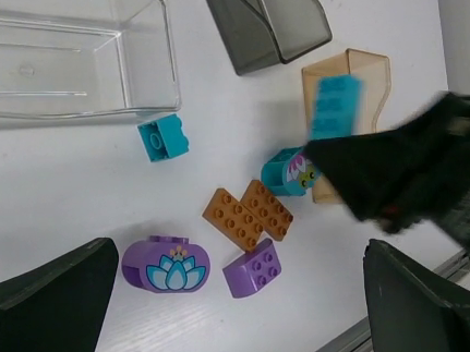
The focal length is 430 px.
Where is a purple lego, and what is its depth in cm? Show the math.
Location: (254, 269)
Edges: (230, 287), (276, 255)
Size in the image = √((276 − 230)² + (287 − 255)²) = 56 px
Actual size ≈ 5.3 cm
Depth = focal length × actual size / size in the image = 430 × 5.3 / 56 = 40.7 cm
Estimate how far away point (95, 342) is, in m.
0.13
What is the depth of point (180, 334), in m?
0.37
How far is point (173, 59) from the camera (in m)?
0.37
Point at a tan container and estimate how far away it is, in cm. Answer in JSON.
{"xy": [371, 68], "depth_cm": 48.8}
